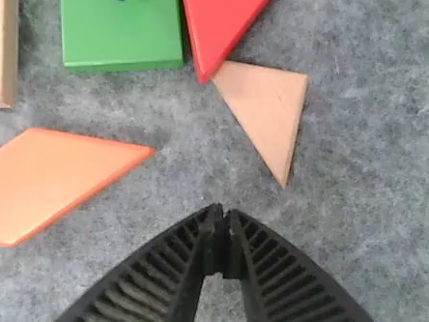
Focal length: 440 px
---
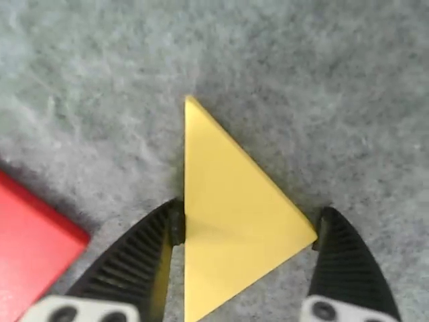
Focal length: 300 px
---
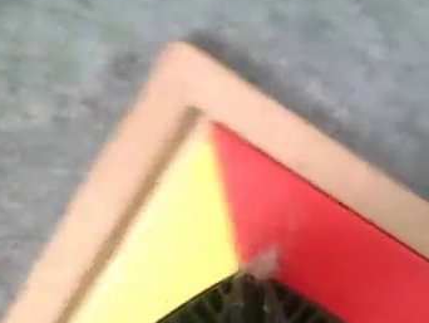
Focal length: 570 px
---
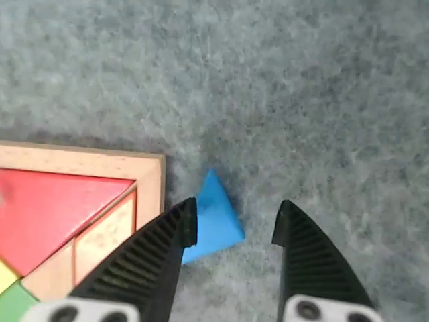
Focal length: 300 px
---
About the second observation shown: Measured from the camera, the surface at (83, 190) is 11 cm away.
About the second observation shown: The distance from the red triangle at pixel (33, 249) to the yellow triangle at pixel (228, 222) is 7 cm.
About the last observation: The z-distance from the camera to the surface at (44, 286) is 14 cm.
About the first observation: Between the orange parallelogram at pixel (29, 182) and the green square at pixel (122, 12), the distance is 5 cm.
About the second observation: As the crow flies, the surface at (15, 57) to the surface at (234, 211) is 9 cm.
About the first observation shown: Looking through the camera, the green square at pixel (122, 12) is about 13 cm away.
